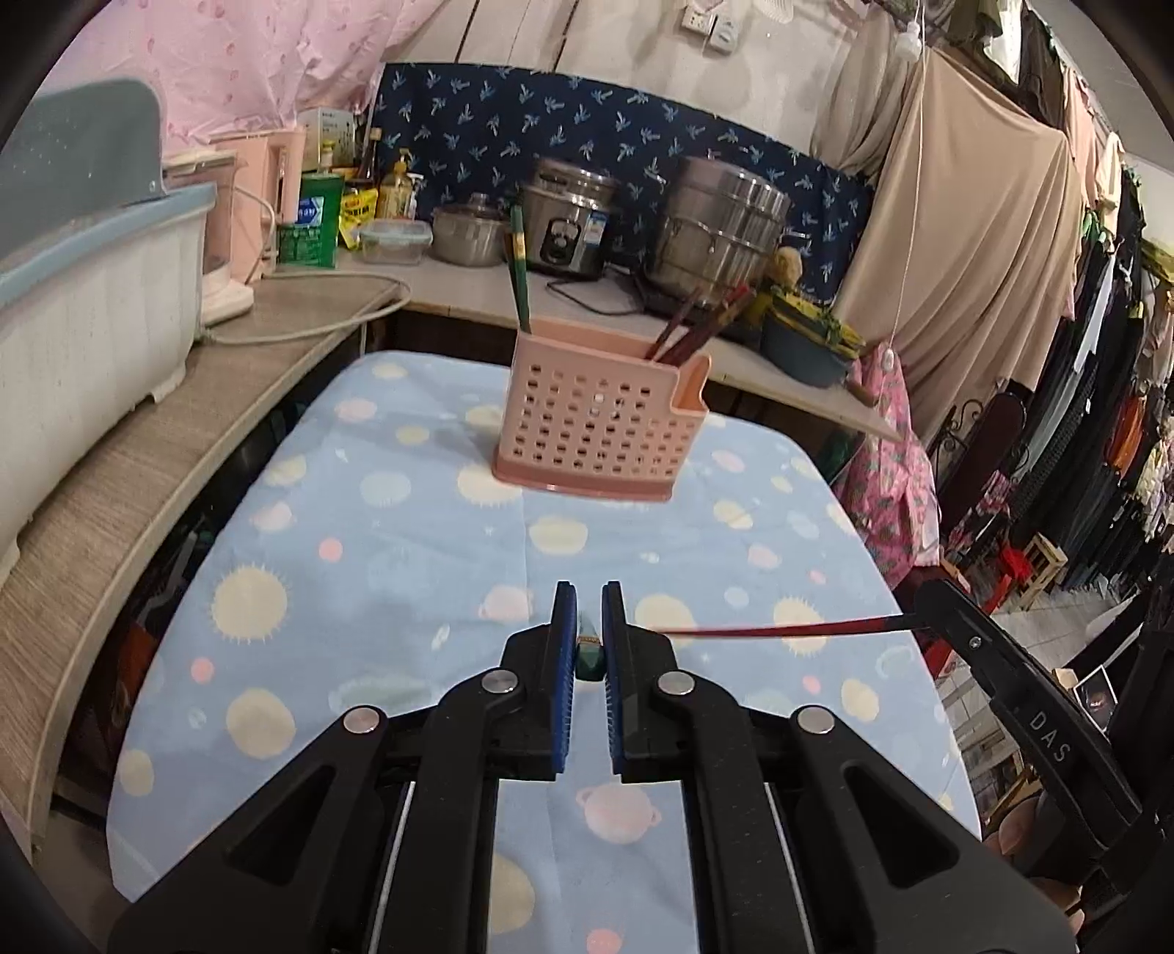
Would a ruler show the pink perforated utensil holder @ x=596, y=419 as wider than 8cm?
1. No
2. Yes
2. Yes
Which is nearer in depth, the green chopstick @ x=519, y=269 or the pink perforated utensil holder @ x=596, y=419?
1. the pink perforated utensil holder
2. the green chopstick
2. the green chopstick
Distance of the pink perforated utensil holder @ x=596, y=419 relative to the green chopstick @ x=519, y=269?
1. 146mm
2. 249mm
1. 146mm
